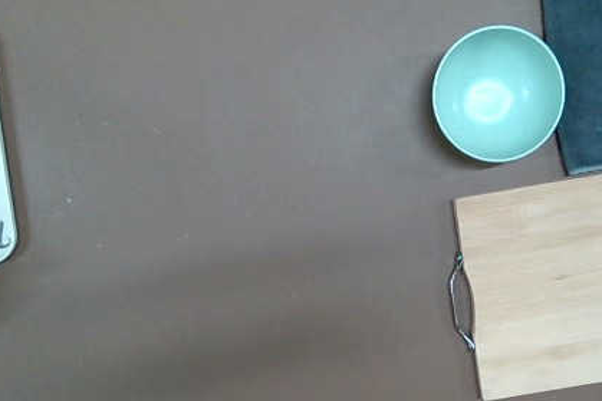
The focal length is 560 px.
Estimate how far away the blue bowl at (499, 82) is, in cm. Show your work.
Physical span ≈ 13.6 cm
Edge pixels: (498, 26), (498, 161)
Apparent span = 161 - 26 = 135 px
Depth = focal length · physical span / apparent span = 560 · 13.6 / 135 = 56.4 cm
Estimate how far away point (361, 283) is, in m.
0.628
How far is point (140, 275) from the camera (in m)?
0.622
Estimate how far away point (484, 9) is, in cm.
59.3
